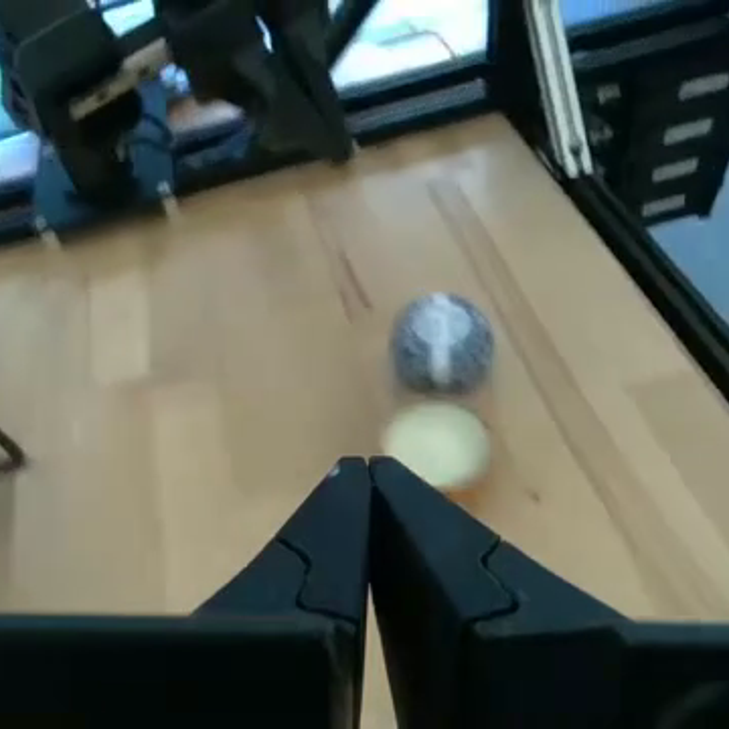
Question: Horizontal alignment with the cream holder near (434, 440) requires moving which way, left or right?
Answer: right

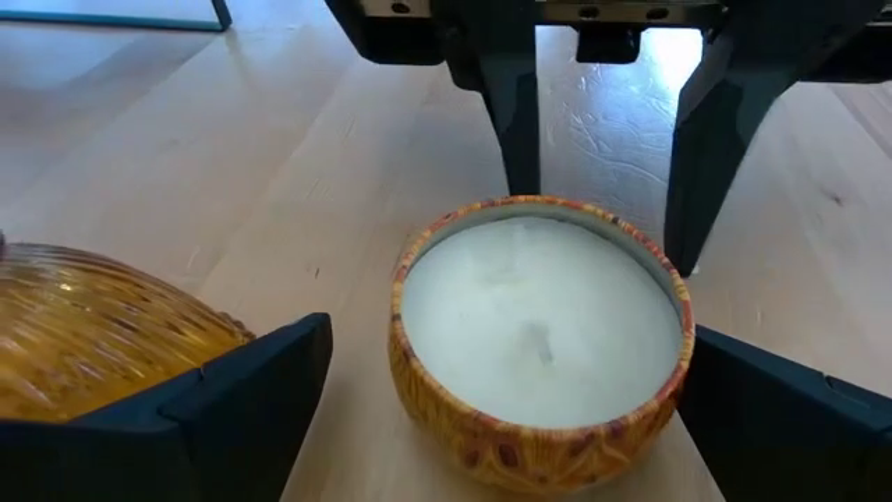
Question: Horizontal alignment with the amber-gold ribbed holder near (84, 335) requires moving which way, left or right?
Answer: left

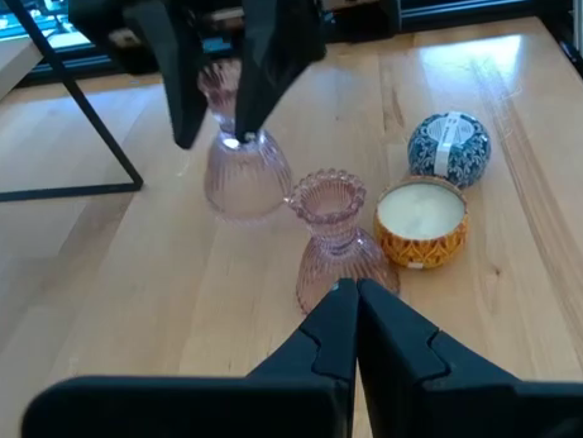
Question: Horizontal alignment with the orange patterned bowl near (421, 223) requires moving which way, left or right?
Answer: right

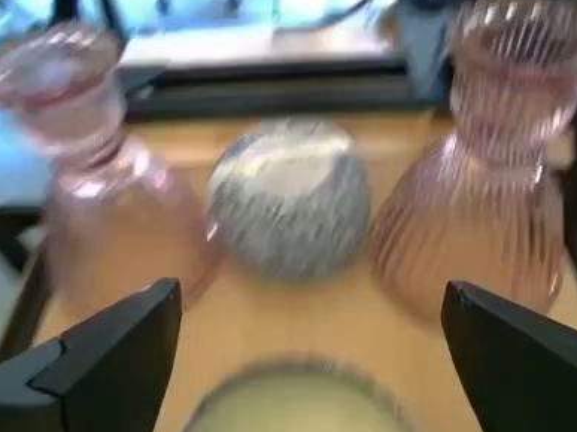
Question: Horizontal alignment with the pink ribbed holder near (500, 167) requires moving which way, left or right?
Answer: right

